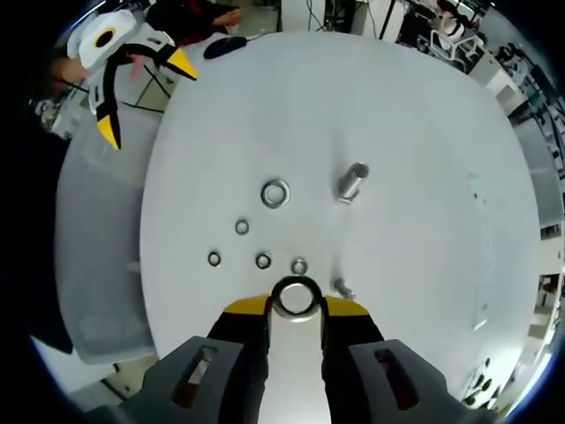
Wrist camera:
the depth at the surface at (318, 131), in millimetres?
Estimated at 241 millimetres.
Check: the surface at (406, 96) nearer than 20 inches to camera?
yes
